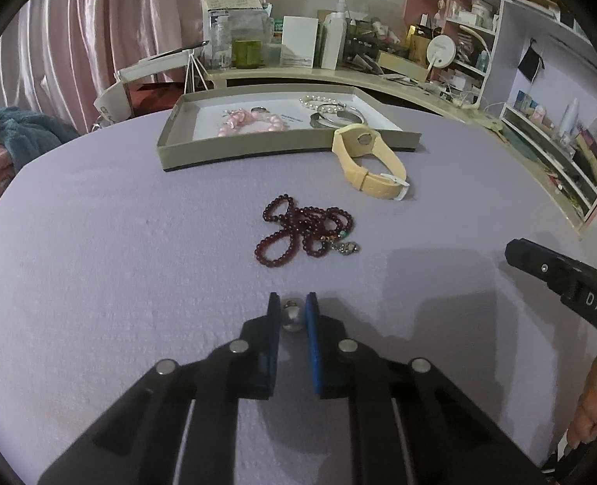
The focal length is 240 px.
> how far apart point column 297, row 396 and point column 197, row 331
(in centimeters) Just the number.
6.3
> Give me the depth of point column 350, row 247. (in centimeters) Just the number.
15.8
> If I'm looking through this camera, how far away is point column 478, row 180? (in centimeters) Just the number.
25.5
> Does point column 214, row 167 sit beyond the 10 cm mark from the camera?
yes
